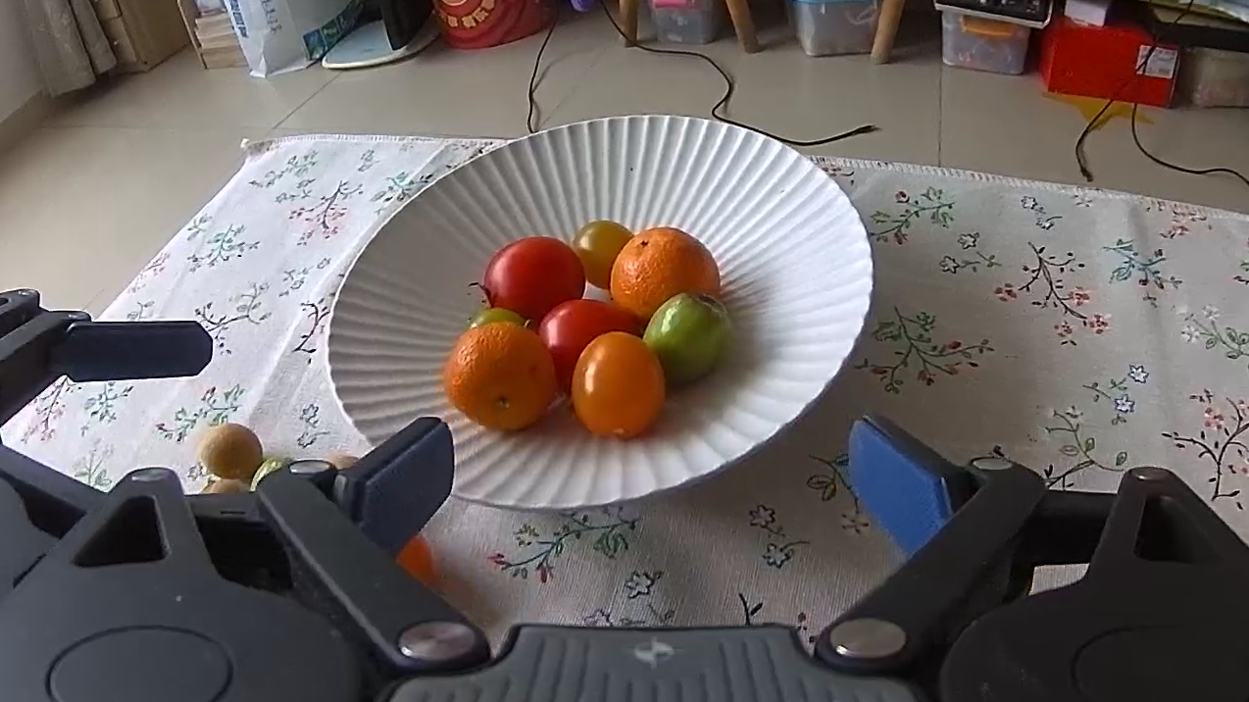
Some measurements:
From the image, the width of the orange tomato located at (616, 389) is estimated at 2.9cm.
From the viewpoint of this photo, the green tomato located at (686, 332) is 23.7cm away.
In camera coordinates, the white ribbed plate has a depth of 28.6cm.
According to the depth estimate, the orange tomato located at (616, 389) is 22.1cm from the camera.
